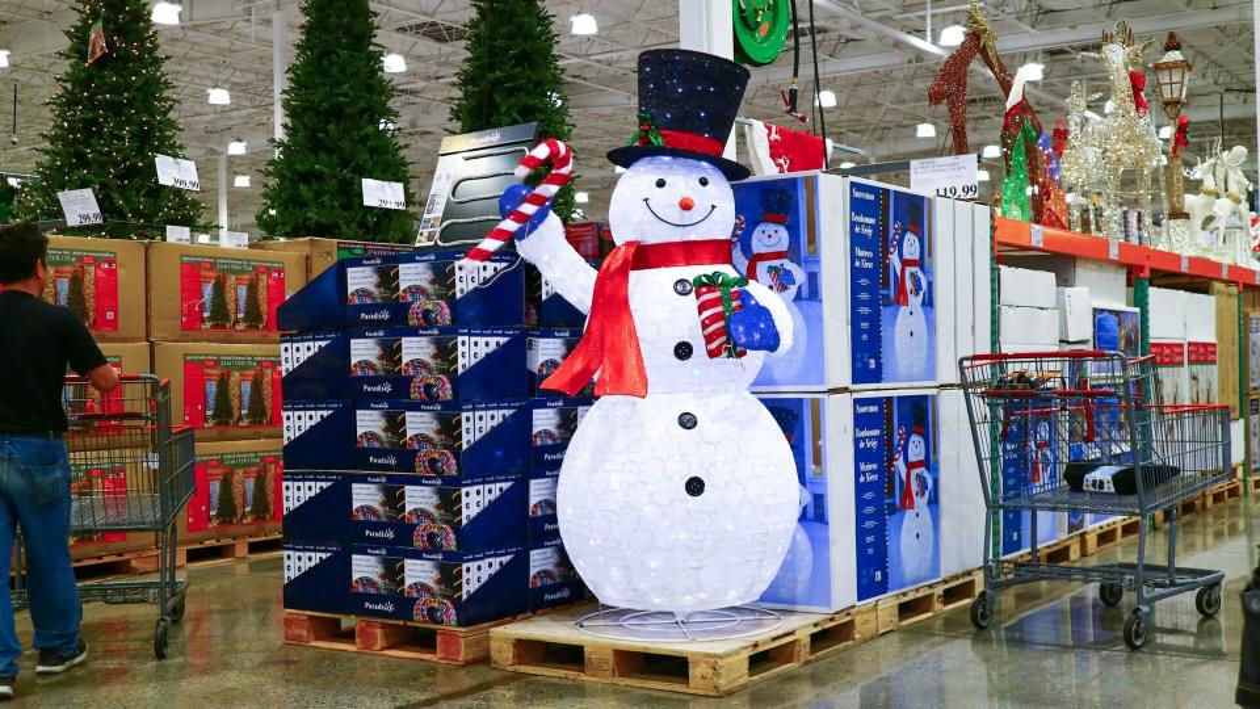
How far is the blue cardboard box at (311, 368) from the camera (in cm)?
508.2
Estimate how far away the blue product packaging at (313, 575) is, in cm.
499.6
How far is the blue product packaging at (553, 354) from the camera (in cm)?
488.7
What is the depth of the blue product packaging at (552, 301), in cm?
496.1
